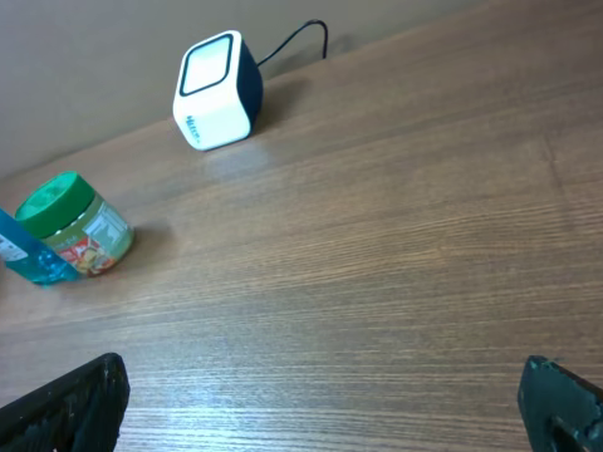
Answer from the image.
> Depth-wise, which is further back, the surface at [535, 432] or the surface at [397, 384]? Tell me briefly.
the surface at [397, 384]
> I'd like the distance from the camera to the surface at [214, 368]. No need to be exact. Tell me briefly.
Its depth is about 0.27 meters.
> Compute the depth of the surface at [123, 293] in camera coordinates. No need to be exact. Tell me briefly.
It's about 0.37 meters away.
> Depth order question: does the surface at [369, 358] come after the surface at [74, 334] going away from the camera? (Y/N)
N
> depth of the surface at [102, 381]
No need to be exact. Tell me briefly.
The surface at [102, 381] sits about 0.09 meters away.
